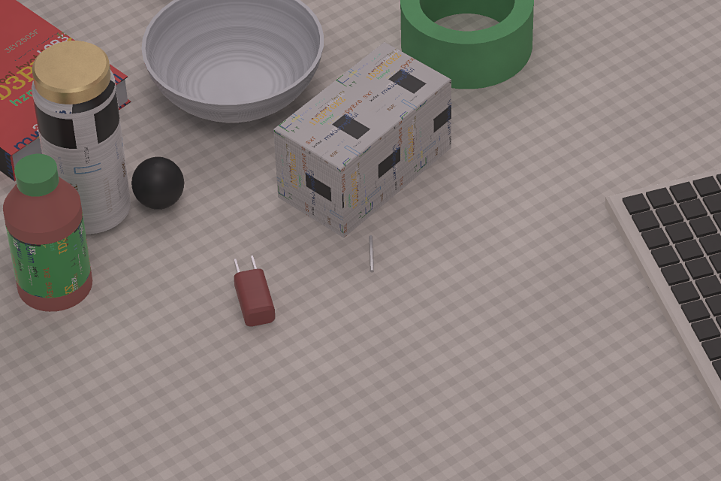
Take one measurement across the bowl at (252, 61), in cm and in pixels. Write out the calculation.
True size: about 13.8 cm
Edge pixels: (144, 61), (319, 61)
Size in pixels = 319 - 144 = 175 px
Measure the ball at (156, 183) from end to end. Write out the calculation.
True size: about 3.9 cm
Edge pixels: (139, 201), (176, 164)
Size in pixels = sqrt((176 - 139)^2 + (201 - 164)^2) = 52 px
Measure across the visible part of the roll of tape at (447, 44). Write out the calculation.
True size: about 10.4 cm
Edge pixels: (401, 44), (532, 44)
Size in pixels = 532 - 401 = 131 px
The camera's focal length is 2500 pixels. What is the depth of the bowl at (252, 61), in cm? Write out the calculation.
Distance = focal length * true size / size in pixels = 2500 * 13.8 / 175 = 197.1 cm
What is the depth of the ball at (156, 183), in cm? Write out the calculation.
Distance = focal length * true size / size in pixels = 2500 * 3.9 / 52 = 187.5 cm
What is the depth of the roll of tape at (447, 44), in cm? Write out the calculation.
Distance = focal length * true size / size in pixels = 2500 * 10.4 / 131 = 198.5 cm
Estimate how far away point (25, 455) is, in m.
1.739
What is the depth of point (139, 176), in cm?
187.8
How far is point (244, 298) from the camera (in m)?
1.811
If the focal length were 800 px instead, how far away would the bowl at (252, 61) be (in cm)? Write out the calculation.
Distance = focal length * true size / size in pixels = 800 * 13.8 / 175 = 63.1 cm
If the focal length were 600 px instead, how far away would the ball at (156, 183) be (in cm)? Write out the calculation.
Distance = focal length * true size / size in pixels = 600 * 3.9 / 52 = 45.0 cm
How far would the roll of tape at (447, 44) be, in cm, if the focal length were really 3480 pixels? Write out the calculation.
Distance = focal length * true size / size in pixels = 3480 * 10.4 / 131 = 276.3 cm
